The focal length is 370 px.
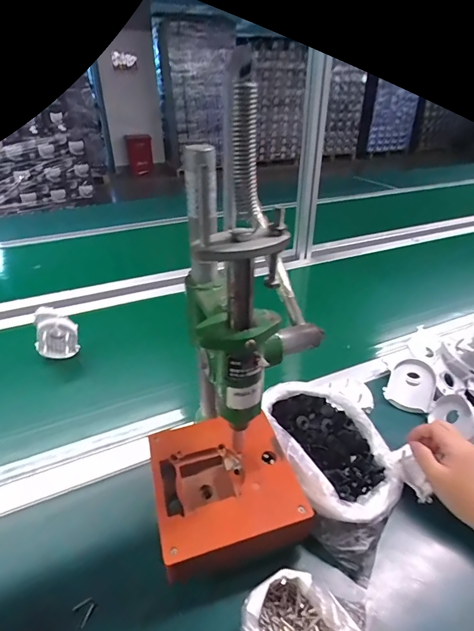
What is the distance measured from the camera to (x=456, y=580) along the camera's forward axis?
15.06 inches

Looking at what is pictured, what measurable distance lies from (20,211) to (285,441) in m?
2.113

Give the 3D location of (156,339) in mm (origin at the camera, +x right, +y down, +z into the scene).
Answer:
(-142, 42, 647)

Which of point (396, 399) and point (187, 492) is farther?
point (396, 399)

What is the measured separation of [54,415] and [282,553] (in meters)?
0.492

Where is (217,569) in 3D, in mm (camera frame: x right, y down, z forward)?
(-21, 269, 389)

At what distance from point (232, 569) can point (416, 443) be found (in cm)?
26.1

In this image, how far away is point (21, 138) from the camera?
1824 millimetres

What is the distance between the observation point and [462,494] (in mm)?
402

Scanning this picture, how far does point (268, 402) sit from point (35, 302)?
0.642 metres

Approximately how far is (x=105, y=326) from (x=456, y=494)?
1.986ft

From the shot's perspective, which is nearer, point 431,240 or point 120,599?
point 120,599

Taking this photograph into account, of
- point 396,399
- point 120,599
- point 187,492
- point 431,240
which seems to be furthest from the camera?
point 431,240

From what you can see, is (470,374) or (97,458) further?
(470,374)

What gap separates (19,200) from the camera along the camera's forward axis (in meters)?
1.956

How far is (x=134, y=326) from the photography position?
0.676 meters

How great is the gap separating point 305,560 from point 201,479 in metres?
0.143

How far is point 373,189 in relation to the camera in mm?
1714

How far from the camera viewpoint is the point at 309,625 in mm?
316

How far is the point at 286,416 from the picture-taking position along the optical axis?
526 millimetres

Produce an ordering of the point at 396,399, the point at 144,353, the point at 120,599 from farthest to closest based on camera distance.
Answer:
the point at 144,353
the point at 396,399
the point at 120,599

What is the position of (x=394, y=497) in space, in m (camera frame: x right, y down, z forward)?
(0.183, 0.212, 0.425)

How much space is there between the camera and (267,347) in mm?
342
